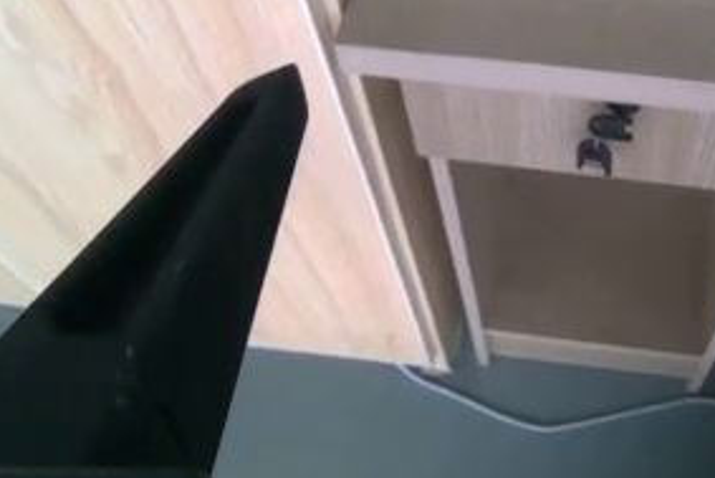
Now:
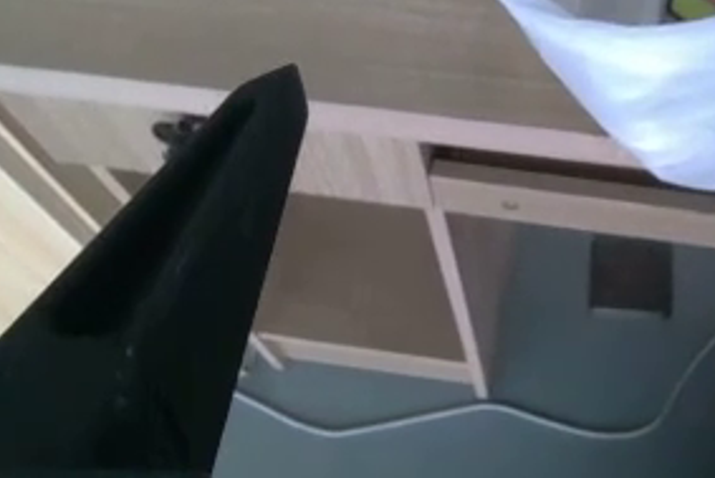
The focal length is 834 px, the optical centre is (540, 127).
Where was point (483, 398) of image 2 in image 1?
[694, 392]
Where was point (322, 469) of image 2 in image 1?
[540, 464]
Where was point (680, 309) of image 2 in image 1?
out of view
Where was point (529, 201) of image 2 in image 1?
out of view
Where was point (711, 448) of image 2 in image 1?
out of view
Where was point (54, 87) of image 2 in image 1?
[510, 80]
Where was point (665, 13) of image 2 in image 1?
out of view
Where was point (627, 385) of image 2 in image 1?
out of view
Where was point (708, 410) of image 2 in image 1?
out of view
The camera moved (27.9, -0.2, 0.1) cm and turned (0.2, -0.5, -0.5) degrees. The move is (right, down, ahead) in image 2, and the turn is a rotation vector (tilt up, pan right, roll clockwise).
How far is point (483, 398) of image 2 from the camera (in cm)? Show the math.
Same point in image 1: (694, 392)
Lens distortion: small
Corrected for the turn = (694, 392) rotated by (-0.2, 0.5, 0.5) degrees = (699, 397)
Shift in x = 699 - 483 = 216 px
Pixels from centre = 699 - 540 = 159 px
Depth = (focal length * move right - pixels from centre * move ahead) / shift = (834 * 27.9 - 159 * 0.1) / 216 = (23268.6 - 15.9) / 216 = 23252.7 / 216 = 107.7 cm
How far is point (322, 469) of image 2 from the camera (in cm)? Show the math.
Same point in image 1: (540, 464)
Lens distortion: small
Corrected for the turn = (540, 464) rotated by (-0.2, 0.5, 0.5) degrees = (544, 467)
Shift in x = 544 - 322 = 222 px
Pixels from centre = 544 - 540 = 4 px
Depth = (focal length * move right - pixels from centre * move ahead) / shift = (834 * 27.9 - 4 * 0.1) / 222 = (23268.6 - 0.4) / 222 = 23268.2 / 222 = 104.8 cm
